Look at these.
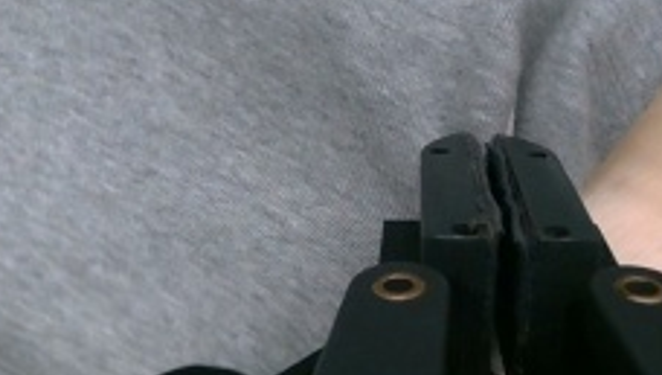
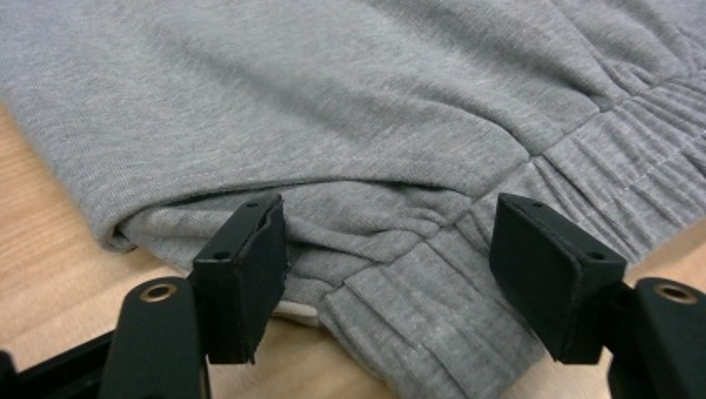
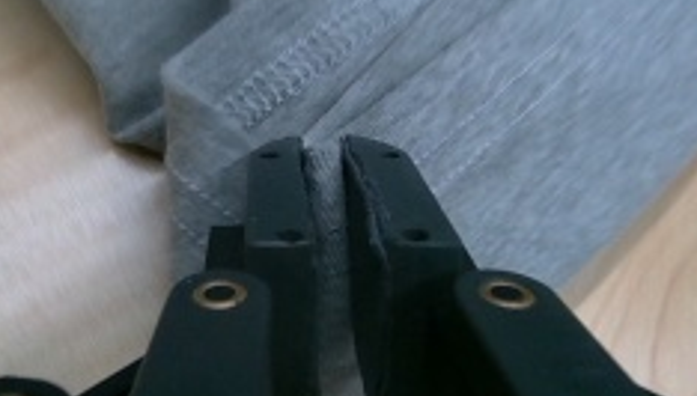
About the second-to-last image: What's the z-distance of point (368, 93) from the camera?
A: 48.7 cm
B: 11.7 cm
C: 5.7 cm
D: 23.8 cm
B

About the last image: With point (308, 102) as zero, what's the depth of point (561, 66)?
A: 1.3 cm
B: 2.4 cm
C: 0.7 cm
B

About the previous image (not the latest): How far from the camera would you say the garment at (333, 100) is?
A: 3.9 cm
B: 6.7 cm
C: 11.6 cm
C

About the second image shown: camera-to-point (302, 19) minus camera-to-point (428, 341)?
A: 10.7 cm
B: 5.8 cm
B

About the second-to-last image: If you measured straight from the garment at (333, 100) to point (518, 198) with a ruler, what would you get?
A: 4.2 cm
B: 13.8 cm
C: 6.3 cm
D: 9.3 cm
C

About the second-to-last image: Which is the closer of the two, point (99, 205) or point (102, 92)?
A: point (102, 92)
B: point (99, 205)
B

